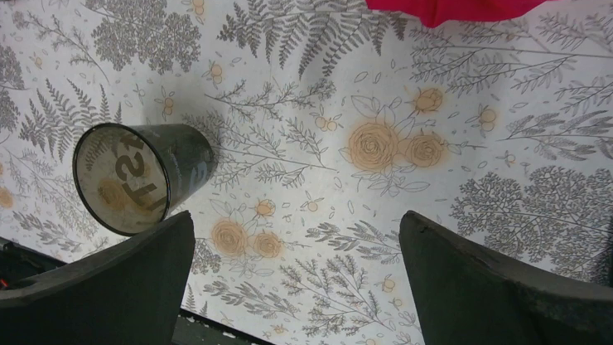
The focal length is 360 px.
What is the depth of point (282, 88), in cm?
30.8
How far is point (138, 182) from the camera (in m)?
0.324
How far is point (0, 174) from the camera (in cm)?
44.2
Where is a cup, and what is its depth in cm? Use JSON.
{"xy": [142, 165], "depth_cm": 33.4}
